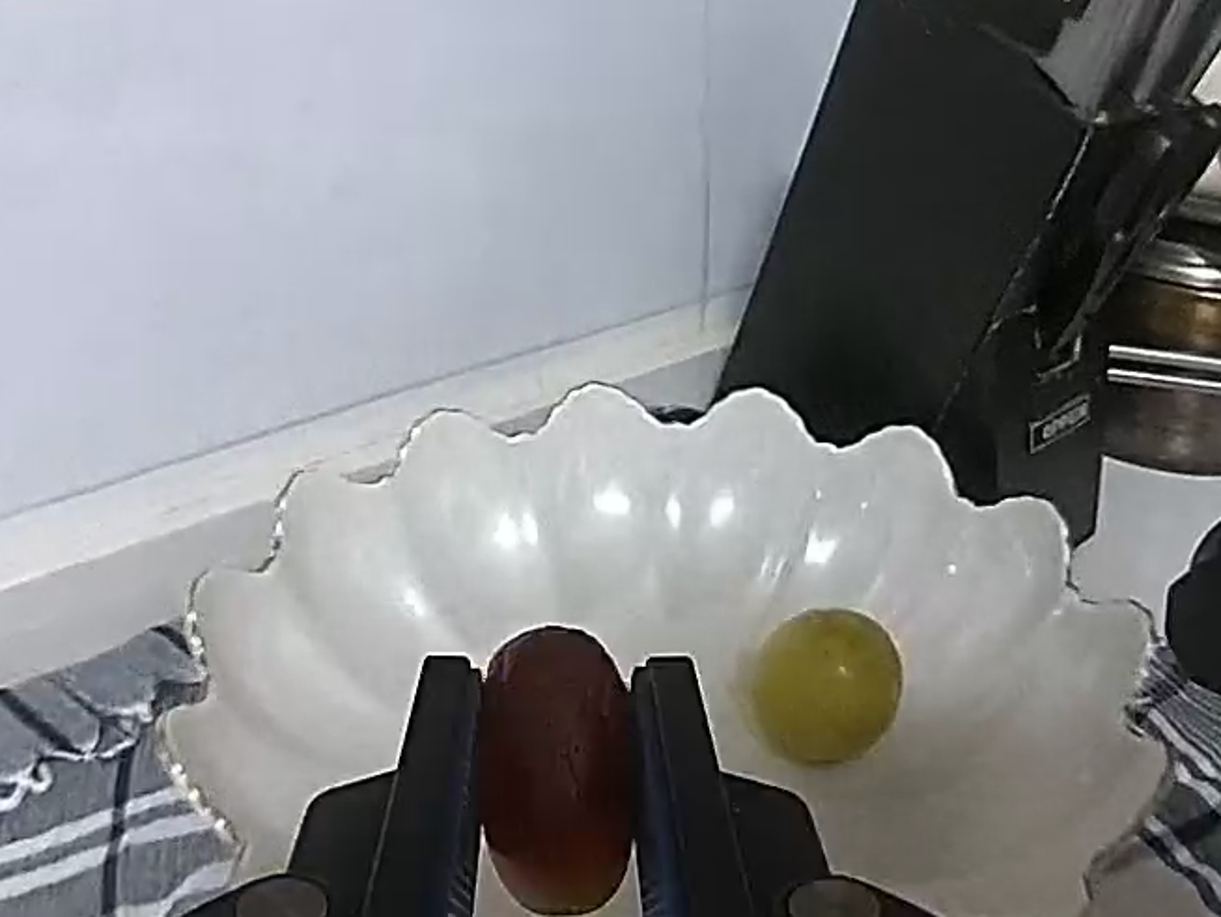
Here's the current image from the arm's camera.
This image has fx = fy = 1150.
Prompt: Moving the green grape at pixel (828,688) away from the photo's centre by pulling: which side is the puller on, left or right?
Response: Right.

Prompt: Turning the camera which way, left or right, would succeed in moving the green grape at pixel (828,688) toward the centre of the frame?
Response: Right.

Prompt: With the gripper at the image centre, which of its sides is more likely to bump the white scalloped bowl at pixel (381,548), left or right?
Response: Left.

